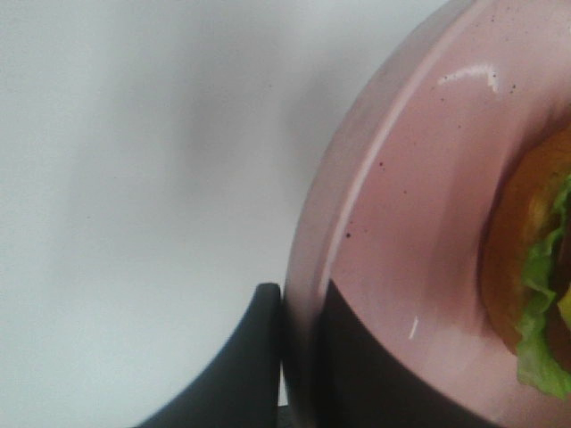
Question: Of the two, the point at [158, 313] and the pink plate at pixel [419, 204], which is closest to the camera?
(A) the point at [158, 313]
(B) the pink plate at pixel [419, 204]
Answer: B

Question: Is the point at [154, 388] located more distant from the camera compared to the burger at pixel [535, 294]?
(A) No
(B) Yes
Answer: B

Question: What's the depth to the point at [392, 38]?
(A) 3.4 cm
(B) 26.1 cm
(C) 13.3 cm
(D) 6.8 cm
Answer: B

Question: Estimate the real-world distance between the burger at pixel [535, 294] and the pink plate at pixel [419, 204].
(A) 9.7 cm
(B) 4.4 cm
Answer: B

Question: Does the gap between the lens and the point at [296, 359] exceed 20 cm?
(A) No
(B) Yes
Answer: A

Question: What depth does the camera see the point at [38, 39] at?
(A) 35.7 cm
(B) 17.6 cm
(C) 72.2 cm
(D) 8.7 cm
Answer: B

